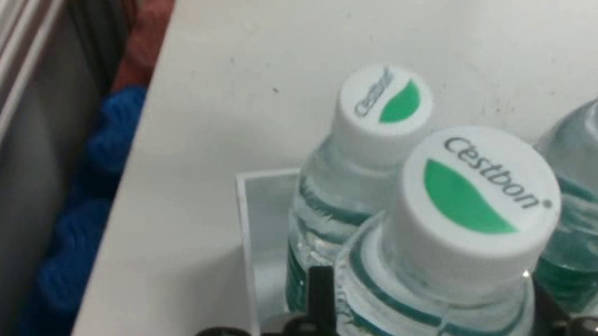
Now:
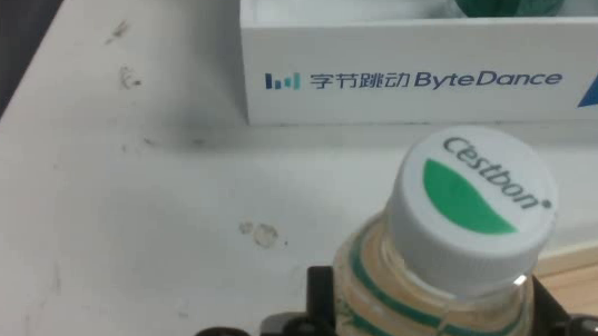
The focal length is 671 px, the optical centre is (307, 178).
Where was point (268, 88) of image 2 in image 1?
out of view
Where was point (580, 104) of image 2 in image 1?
out of view
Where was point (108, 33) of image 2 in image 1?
out of view
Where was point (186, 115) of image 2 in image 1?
out of view
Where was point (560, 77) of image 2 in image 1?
out of view
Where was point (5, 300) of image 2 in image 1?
out of view
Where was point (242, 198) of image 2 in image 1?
out of view
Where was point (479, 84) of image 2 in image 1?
out of view
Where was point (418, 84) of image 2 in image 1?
out of view
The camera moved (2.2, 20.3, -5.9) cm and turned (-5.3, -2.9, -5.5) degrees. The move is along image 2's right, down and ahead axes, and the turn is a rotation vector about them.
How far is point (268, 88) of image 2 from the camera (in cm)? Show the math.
Match in image 1: out of view, so can't triangulate
Depth: about 34.6 cm
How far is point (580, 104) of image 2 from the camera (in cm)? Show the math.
Match in image 1: out of view, so can't triangulate
Depth: about 36.0 cm
